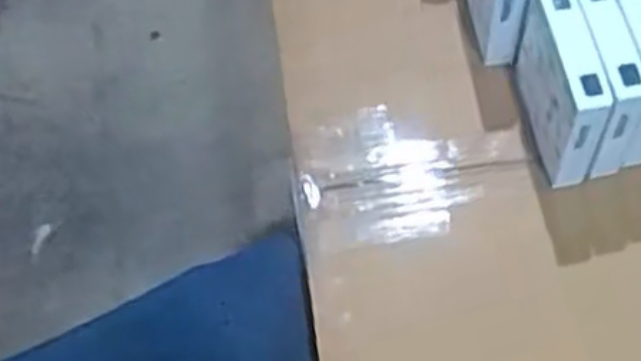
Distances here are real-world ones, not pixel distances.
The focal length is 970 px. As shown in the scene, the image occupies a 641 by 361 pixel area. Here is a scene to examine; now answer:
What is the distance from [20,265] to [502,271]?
1.058m

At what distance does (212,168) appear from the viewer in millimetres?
1505

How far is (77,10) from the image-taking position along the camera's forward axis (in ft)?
5.370

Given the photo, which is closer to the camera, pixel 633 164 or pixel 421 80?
pixel 633 164

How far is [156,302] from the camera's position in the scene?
0.567m

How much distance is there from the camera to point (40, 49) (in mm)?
1601

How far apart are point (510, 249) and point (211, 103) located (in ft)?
3.443

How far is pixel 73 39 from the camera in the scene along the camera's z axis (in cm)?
161.2

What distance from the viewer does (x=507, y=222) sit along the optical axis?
0.558 meters

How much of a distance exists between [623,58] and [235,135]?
3.482 feet

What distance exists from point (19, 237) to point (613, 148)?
3.665ft

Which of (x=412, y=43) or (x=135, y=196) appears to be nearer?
(x=412, y=43)

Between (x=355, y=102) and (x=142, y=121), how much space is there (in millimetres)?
922

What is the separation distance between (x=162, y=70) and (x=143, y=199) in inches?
8.79

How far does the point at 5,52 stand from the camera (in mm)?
1591

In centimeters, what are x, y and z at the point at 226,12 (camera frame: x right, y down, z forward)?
(-15.3, -27.9, 163.1)

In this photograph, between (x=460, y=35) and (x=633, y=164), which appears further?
(x=460, y=35)

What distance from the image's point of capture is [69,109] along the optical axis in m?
1.542

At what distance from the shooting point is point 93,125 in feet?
4.995

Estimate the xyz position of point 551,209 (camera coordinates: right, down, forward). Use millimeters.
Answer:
(136, 17, 562)

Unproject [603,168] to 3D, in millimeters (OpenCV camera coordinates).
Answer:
(166, -7, 557)

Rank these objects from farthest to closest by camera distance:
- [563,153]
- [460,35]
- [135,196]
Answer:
1. [135,196]
2. [460,35]
3. [563,153]

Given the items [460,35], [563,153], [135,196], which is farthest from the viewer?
[135,196]
